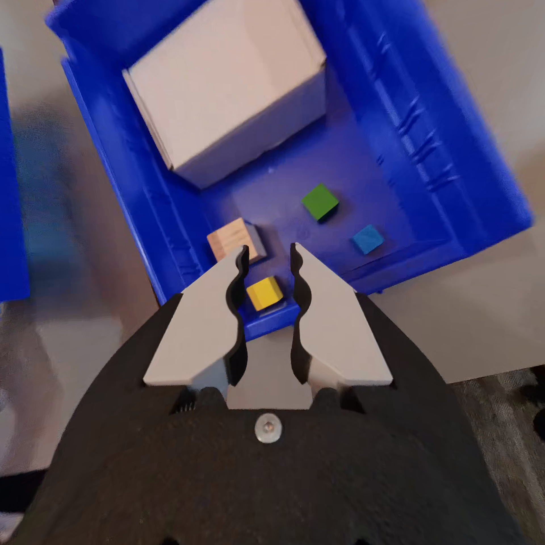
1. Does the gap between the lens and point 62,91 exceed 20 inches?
no
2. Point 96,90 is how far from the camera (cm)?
approximately 18.7 centimeters
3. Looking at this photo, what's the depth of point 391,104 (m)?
approximately 0.165 meters
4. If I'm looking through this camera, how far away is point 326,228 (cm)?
approximately 23.1 centimeters
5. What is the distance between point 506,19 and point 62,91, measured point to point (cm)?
approximately 48.3 centimeters
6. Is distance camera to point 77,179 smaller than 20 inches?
yes
